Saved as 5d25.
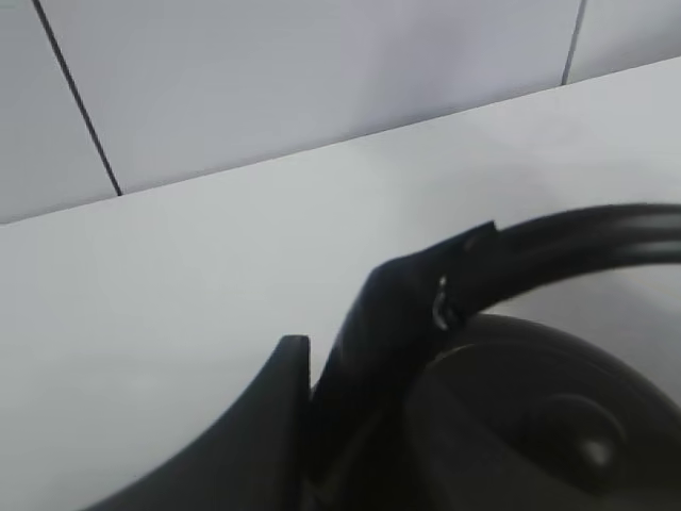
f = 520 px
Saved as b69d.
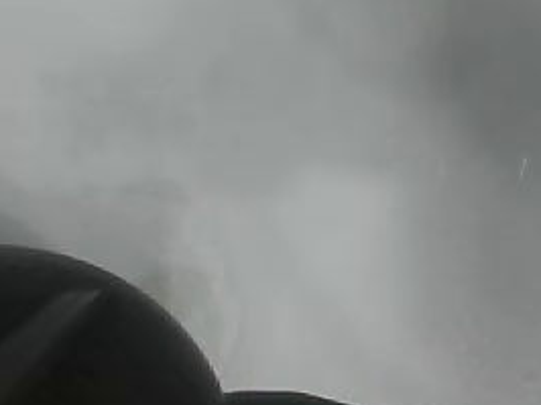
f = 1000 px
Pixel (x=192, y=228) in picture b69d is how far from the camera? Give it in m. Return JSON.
{"estimate_m": 0.327}

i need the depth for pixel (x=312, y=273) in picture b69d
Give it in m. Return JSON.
{"estimate_m": 0.339}

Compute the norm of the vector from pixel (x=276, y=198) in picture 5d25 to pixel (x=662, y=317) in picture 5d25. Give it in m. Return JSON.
{"estimate_m": 0.262}

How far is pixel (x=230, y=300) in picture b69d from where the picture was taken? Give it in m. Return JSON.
{"estimate_m": 0.333}

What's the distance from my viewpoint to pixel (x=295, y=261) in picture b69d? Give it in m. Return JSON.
{"estimate_m": 0.337}

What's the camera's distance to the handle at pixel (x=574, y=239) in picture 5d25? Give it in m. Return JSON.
{"estimate_m": 0.069}

